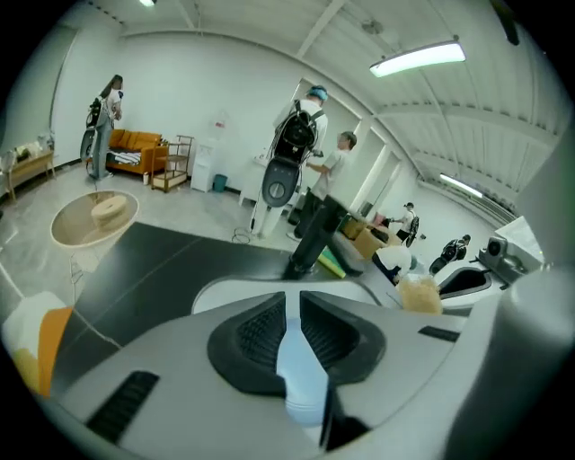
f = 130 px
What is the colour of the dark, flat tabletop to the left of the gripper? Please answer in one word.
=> Black
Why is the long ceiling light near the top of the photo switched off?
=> The long ceiling light is not switched off; it is lit.
Can you tell how far point [297, 278] is from the camera? Measure in meters.
=> 0.30 meters.
is the camera less than 0.6 meters away from the point at pixel [314, 236]
=> Yes.
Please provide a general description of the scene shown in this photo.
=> The photo is a wide-angle view of a bright indoor room with pale walls and long ceiling lights, seen past a gripper in the foreground. Several people are standing around the room, some of them wearing equipment on their backs. Furniture, including a sofa and a wooden chair, stands near the far wall.
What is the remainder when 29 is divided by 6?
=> The remainder is 5.
